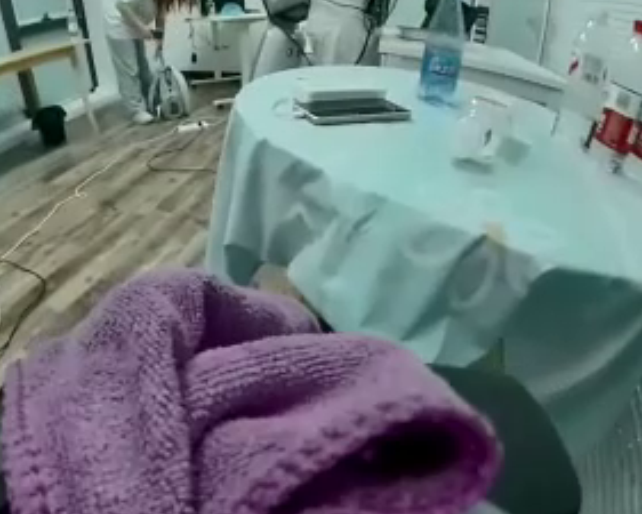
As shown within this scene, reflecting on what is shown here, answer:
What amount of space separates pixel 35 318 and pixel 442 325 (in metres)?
1.230

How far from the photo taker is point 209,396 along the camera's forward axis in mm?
71

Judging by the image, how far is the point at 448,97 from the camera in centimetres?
64.7

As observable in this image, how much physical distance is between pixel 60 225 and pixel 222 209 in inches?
51.43

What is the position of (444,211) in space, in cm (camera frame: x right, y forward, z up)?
(11.3, 33.8, 4.0)

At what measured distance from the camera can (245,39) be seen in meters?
2.865

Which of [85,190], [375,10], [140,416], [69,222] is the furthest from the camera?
[85,190]

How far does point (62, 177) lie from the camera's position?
170.0 centimetres

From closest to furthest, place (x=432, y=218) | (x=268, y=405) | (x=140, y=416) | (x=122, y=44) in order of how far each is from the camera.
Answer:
(x=140, y=416), (x=268, y=405), (x=432, y=218), (x=122, y=44)

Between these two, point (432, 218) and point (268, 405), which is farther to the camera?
point (432, 218)

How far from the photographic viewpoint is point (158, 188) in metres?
1.753

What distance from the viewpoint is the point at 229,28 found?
2920mm

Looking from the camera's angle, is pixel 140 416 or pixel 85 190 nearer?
pixel 140 416

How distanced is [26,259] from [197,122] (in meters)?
1.966

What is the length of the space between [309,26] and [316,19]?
3.6 centimetres

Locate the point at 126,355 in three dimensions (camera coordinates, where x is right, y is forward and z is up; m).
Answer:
(-0.043, 0.071, -0.024)

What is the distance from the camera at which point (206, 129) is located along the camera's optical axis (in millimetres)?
2560

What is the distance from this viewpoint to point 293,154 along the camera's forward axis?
0.394 metres

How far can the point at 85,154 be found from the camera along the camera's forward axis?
198.6cm

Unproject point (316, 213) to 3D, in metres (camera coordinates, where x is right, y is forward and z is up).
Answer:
(-0.004, 0.403, 0.048)

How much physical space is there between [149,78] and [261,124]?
2.738m

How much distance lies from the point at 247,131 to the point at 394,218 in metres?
0.241
